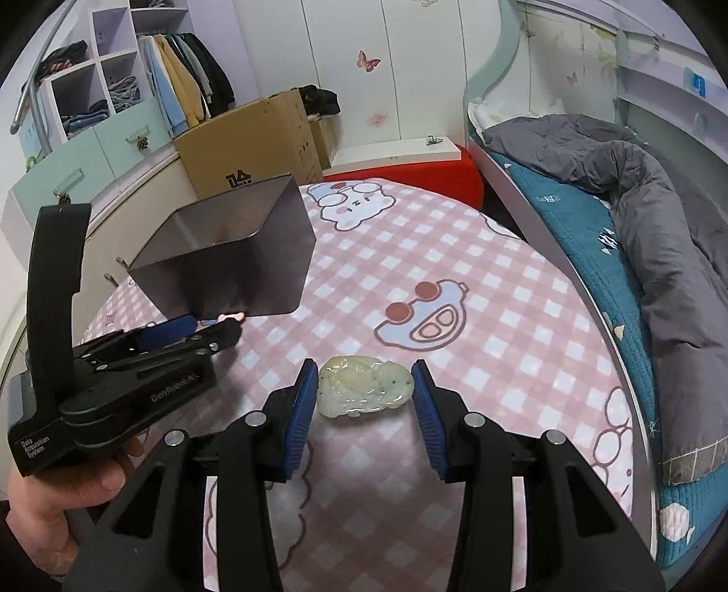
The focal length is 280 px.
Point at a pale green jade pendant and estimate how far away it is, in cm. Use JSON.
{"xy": [364, 385], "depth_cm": 11.7}
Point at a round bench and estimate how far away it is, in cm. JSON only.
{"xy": [500, 291], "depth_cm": 17.5}
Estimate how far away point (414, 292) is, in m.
0.189
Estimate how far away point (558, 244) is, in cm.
62.3
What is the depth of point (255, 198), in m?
0.228
